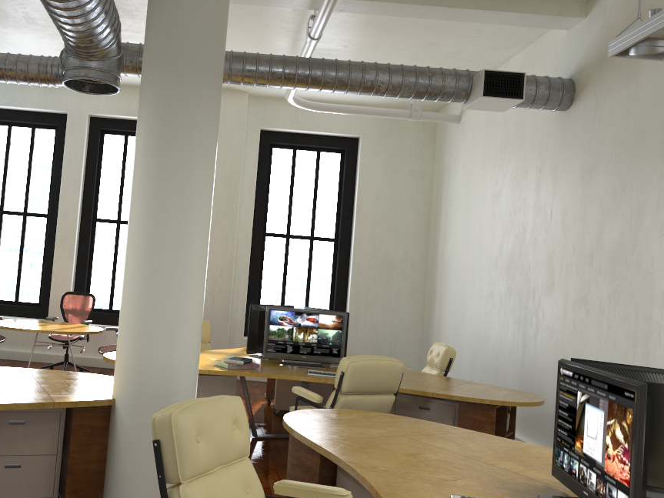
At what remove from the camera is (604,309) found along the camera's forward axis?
20.9ft

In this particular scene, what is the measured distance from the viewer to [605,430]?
105 inches

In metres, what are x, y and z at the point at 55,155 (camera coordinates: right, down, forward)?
(-4.39, -1.51, 10.31)

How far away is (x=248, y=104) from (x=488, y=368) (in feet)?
17.3

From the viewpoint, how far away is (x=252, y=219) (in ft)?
34.9

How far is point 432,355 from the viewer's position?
7.87 meters

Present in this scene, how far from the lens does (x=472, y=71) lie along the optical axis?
7.04 m

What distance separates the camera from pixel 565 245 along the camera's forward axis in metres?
7.09

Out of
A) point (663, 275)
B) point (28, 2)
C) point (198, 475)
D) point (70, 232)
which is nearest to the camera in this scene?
point (198, 475)

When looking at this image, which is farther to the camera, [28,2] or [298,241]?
[298,241]

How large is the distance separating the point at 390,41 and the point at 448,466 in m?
5.97

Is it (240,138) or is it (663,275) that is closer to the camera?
(663,275)

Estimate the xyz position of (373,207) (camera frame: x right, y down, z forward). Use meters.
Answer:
(0.62, -0.65, 11.00)

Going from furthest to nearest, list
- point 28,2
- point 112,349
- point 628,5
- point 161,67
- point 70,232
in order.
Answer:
point 70,232, point 112,349, point 28,2, point 628,5, point 161,67

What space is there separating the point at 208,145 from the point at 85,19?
169 cm

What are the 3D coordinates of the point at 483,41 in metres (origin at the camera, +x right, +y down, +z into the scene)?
(1.67, -2.34, 8.14)

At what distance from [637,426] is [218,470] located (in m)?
1.48

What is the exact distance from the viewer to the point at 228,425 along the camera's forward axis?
2.79 metres

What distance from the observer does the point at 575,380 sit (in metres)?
2.98

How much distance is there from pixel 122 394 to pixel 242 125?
7102mm

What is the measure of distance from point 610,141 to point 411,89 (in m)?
1.78

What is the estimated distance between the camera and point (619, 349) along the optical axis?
6107 mm

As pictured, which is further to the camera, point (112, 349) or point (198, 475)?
point (112, 349)
